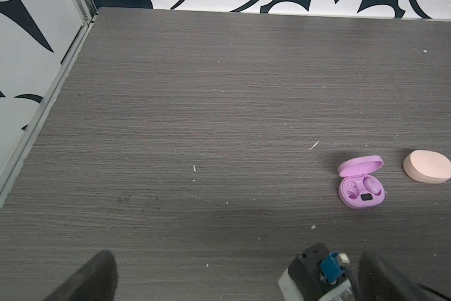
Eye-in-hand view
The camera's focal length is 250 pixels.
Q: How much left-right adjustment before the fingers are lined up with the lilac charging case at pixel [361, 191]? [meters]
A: 0.176 m to the right
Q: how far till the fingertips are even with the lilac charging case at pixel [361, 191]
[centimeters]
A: 20.3 cm
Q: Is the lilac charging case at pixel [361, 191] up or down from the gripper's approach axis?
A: down
